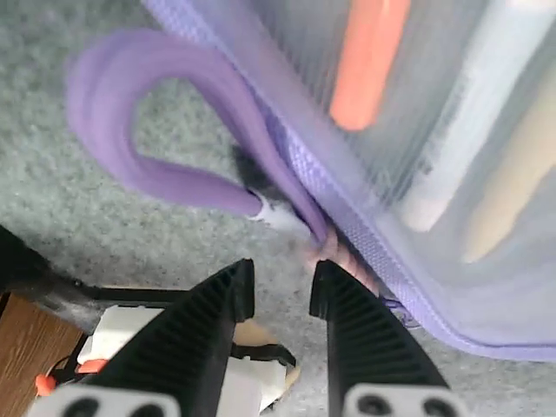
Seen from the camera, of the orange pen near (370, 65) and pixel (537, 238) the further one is pixel (537, 238).
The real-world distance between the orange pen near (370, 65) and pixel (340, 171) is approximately 33 mm.
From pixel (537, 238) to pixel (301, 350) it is 118 mm.
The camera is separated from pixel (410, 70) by 98 mm.
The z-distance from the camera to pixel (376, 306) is 103 mm.
